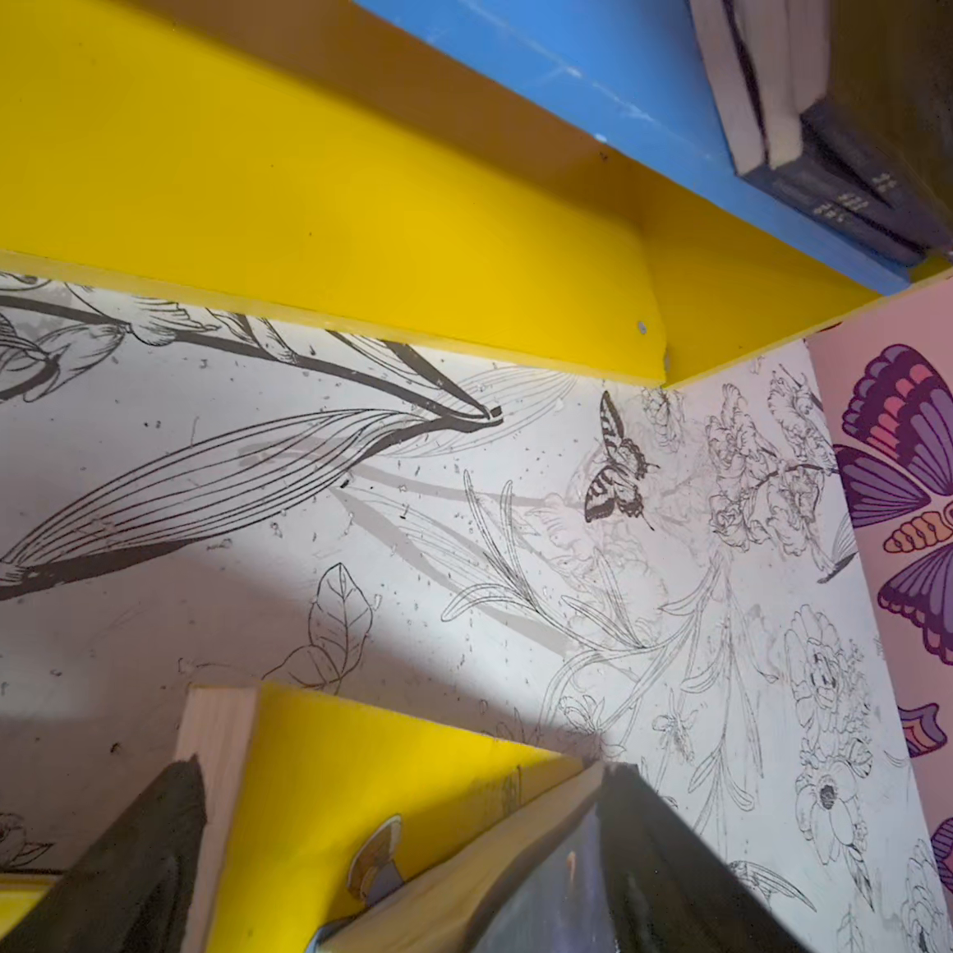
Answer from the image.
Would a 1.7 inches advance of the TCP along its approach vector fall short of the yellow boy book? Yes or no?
No.
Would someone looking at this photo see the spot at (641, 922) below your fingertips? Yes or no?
Yes.
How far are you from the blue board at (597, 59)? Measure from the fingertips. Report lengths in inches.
That's about 7 inches.
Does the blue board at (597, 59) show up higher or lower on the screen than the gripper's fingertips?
In the camera image, the blue board at (597, 59) appears higher than the gripper's fingertips.
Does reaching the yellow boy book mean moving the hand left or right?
The yellow boy book? left.
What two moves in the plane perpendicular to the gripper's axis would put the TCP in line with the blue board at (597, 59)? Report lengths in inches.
Shift 2 inches to the right and 5 inches up.
